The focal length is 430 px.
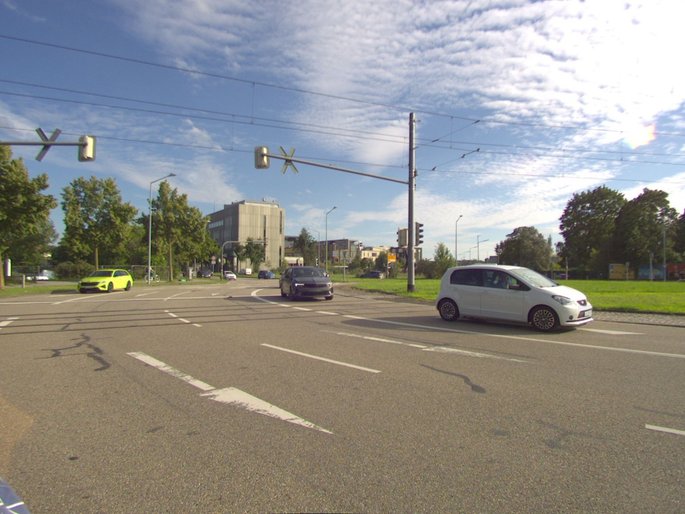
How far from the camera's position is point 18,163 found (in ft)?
83.3

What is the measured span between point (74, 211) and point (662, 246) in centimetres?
8679

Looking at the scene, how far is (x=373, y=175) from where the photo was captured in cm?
2006

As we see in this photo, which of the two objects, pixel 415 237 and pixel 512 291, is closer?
pixel 512 291

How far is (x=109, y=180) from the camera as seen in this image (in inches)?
1418

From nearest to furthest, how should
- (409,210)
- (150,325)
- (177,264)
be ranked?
(150,325) < (409,210) < (177,264)

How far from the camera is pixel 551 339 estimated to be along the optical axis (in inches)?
340

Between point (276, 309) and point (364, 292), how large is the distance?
951 cm

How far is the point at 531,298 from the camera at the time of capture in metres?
9.89

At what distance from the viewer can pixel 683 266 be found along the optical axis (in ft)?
246

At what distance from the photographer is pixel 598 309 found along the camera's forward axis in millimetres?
13460

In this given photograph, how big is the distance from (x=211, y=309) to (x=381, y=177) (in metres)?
10.1

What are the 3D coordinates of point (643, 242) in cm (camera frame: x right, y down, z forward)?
(4907, -237, 7260)

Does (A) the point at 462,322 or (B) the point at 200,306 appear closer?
(A) the point at 462,322

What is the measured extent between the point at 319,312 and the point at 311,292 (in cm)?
393

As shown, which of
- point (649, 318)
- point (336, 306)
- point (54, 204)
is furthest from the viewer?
point (54, 204)

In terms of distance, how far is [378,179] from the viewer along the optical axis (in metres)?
20.3

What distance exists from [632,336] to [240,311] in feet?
35.6

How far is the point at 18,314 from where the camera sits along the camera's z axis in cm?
1364

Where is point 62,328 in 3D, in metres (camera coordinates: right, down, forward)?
(-6.75, 1.68, 9.94)

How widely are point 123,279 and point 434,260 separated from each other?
60.7m

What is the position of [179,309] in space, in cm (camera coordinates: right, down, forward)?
(-585, 185, 1505)

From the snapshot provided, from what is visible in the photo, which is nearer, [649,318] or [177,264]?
[649,318]
